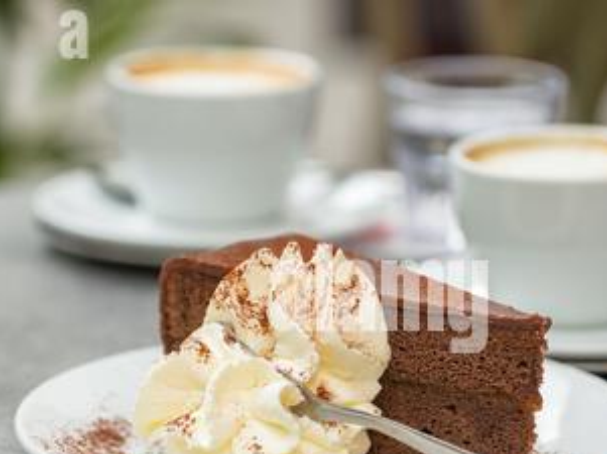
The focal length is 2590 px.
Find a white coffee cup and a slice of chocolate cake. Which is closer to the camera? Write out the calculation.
White coffee cup: at (569, 216), depth ~ 93.4 cm
Slice of chocolate cake: at (430, 358), depth ~ 79.2 cm
Compare the depths: 79.2 < 93.4
Answer: slice of chocolate cake
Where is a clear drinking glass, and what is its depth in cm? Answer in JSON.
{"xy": [452, 118], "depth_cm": 112.2}
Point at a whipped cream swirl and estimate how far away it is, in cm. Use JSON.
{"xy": [251, 390], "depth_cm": 76.9}
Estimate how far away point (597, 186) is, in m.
0.931
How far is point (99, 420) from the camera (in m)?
0.812
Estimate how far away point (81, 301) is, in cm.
100.4
